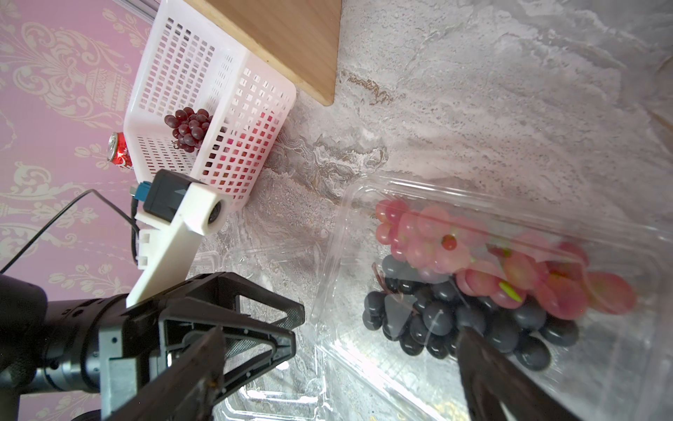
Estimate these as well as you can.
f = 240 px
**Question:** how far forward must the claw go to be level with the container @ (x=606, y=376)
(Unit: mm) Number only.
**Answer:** 22

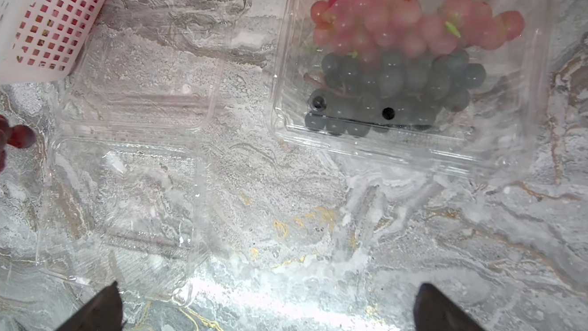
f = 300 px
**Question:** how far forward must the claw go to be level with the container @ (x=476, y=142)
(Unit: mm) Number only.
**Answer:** 153

